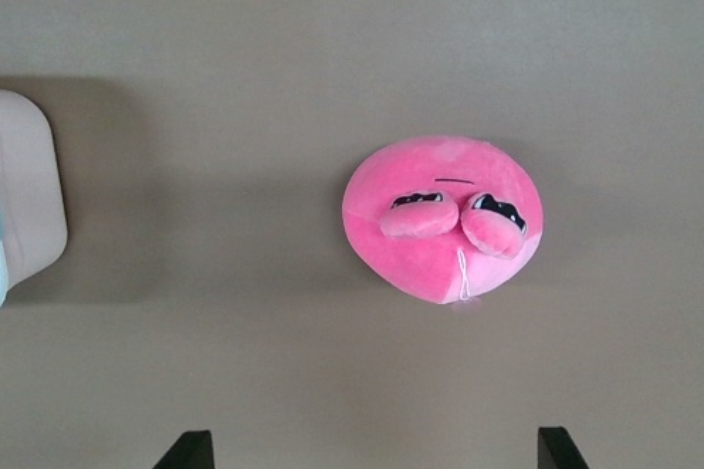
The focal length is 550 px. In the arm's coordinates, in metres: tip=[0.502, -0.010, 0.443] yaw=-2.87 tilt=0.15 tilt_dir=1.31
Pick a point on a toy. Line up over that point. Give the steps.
Toy: at (442, 211)
Where the gripper would land: (419, 234)
Offset right in the picture ≈ 0.016 m
Offset up in the picture ≈ 0.017 m
Picture right, in the arm's axes = (cos(yaw), sin(yaw)) = (cos(-2.87), sin(-2.87)) = (-0.963, -0.268)
Picture up, in the arm's axes = (-sin(yaw), cos(yaw)) = (0.268, -0.963)
Move = offset right * picture right + offset up * picture up = 0.016 * (-0.963, -0.268) + 0.017 * (0.268, -0.963) = (-0.011, -0.021) m
Goal = tip + move = (0.502, -0.010) + (-0.011, -0.021) = (0.491, -0.031) m
Distance to move = sqrt((-0.011)^2 + (-0.021)^2) = 0.024 m
Lined up already (within 0.02 m)? 0.024 >= 0.02, so no
